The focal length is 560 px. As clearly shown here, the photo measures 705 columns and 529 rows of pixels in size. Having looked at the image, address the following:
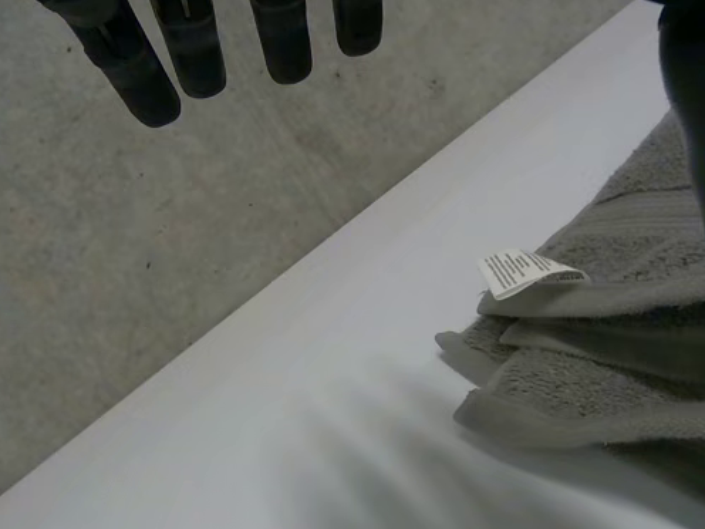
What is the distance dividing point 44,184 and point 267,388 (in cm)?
33.2

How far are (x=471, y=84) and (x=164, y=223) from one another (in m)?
0.44

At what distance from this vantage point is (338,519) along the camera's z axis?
0.891 feet

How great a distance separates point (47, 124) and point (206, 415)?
34.2 cm

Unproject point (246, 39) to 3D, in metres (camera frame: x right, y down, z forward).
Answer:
(-0.119, -0.255, 0.634)

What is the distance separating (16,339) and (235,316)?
219 mm

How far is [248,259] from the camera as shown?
66.4 centimetres

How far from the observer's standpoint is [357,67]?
27.16 inches

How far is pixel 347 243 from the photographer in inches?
24.59

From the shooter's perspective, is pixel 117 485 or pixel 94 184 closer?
pixel 117 485

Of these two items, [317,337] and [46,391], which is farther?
[46,391]

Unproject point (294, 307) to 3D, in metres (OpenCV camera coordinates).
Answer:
(-0.056, 0.043, 0.556)

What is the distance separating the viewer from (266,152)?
658mm

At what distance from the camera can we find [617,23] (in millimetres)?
798

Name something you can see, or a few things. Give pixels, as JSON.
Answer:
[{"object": "towel", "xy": [628, 346]}]

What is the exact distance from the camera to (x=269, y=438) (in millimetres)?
376

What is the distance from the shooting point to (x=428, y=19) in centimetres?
72.0
